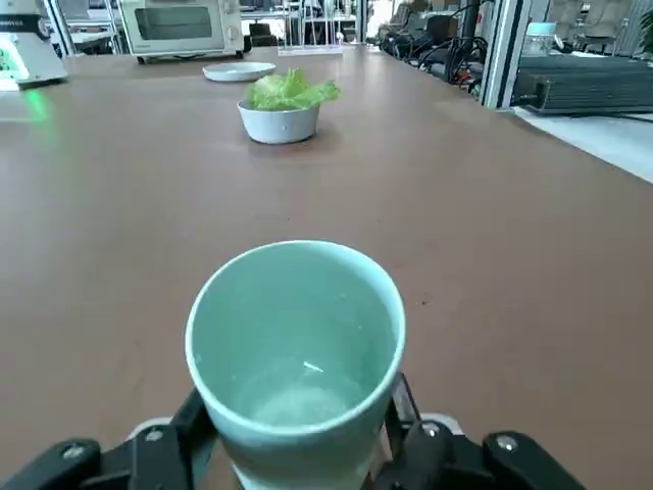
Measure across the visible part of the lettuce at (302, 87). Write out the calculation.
True size: about 13.0 cm
Opposite edges: (247, 94), (334, 84)
Apparent size = sqrt((334 - 247)^2 + (94 - 84)^2) = 88 px
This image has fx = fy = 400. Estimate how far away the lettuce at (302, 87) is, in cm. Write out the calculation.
Depth = focal length * true size / apparent size = 400 * 13.0 / 88 = 59.1 cm
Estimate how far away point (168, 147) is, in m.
0.55
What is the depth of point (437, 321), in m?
0.25
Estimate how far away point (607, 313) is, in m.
0.25
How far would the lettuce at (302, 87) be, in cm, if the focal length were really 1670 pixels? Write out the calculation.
Depth = focal length * true size / apparent size = 1670 * 13.0 / 88 = 246.7 cm
